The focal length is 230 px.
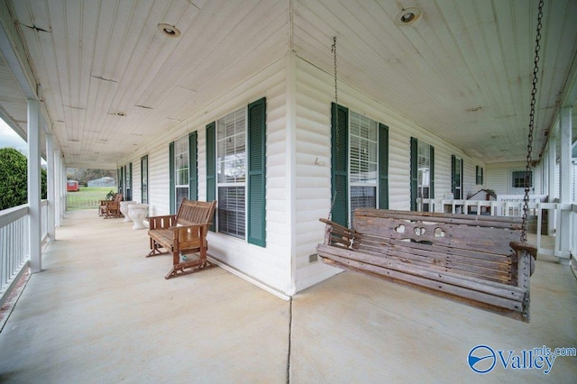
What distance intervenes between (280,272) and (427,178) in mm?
5511

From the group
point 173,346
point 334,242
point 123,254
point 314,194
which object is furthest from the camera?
point 123,254

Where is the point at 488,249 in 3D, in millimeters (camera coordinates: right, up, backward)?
(1606, -460, -1887)

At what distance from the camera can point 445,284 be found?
1.51 metres

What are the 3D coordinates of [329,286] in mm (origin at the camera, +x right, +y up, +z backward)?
(546, -1254, -3123)

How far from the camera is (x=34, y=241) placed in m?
3.70

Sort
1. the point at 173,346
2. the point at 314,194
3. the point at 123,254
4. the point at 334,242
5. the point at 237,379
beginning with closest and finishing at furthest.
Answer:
1. the point at 237,379
2. the point at 173,346
3. the point at 334,242
4. the point at 314,194
5. the point at 123,254

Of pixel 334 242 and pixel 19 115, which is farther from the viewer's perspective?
pixel 19 115

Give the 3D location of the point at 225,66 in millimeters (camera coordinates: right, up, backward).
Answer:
(-821, 1648, -3074)

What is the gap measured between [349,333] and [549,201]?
663cm

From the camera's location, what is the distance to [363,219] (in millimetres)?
2635

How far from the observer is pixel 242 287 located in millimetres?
3107

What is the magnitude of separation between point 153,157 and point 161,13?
6432 millimetres

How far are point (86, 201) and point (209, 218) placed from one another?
60.3 feet

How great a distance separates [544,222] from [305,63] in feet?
32.5

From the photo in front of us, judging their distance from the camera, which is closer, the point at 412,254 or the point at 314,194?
the point at 412,254

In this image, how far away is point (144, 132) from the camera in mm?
6746

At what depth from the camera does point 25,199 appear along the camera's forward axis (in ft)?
18.5

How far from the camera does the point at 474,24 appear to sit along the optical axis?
2.31 m

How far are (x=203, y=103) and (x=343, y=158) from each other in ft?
9.18

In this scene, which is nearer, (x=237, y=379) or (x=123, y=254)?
(x=237, y=379)

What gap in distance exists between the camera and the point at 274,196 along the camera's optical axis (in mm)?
3055

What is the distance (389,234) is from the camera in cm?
244
